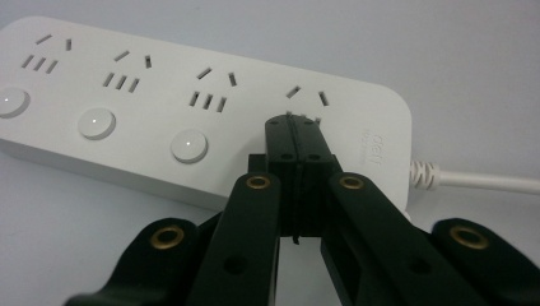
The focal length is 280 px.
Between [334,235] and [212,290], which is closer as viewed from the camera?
[212,290]

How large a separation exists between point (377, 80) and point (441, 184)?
0.240 ft

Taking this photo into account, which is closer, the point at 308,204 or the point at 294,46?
the point at 308,204

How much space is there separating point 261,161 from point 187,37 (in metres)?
0.12

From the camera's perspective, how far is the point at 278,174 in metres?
0.08

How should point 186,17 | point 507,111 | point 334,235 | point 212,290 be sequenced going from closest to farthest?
point 212,290 < point 334,235 < point 507,111 < point 186,17

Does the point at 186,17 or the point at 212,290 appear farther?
the point at 186,17

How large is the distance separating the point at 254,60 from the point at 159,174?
6.8 cm

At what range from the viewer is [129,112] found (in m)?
0.12

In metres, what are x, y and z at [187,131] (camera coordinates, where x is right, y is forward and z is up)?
(-0.034, 0.115, 0.009)

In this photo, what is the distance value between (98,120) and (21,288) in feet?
0.27

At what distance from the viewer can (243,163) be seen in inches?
4.37

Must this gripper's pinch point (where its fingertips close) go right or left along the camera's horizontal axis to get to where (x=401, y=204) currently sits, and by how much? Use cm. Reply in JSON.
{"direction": "right", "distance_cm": 4.5}

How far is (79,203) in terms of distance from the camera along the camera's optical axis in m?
0.14

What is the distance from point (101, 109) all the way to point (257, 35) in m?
0.11

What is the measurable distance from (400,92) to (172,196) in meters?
0.14

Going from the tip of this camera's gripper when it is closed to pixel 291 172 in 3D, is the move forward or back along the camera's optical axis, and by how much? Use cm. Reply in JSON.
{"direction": "back", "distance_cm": 2.5}

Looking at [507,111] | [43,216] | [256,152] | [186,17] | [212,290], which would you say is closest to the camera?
[212,290]

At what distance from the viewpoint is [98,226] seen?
0.13m

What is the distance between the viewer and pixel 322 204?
83 mm

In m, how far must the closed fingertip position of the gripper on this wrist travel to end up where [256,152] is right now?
0.01

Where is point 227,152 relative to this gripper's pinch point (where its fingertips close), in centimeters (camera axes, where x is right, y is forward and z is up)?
(-2.2, 0.5, -0.4)

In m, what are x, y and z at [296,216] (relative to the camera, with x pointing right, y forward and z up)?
(0.008, 0.087, -0.020)

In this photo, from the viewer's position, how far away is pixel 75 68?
5.09 inches

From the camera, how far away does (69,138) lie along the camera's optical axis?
0.377 feet

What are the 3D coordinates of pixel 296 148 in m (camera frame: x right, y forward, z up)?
(0.008, 0.089, 0.002)

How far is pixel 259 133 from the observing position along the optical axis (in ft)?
0.38
